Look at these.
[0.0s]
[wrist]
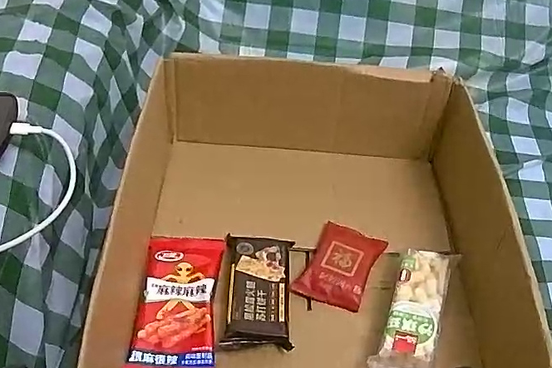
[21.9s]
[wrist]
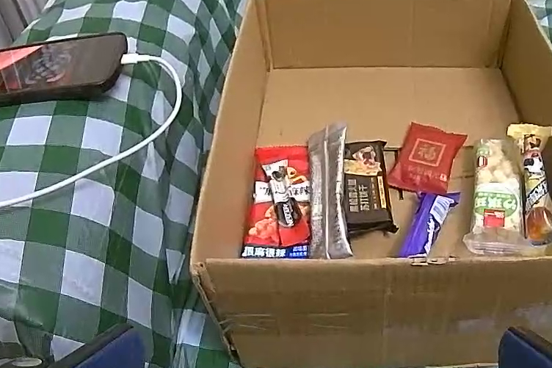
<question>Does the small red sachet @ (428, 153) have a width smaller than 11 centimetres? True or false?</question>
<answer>true</answer>
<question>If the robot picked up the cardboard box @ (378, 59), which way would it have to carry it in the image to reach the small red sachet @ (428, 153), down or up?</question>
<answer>down</answer>
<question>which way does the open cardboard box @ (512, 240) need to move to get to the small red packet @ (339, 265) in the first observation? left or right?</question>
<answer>left</answer>
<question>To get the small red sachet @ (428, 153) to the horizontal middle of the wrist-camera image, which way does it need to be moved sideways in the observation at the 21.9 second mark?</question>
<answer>left</answer>
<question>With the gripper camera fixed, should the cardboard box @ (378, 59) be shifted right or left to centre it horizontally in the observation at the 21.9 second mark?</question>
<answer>left</answer>
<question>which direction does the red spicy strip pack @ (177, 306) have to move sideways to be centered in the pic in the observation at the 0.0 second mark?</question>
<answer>right</answer>
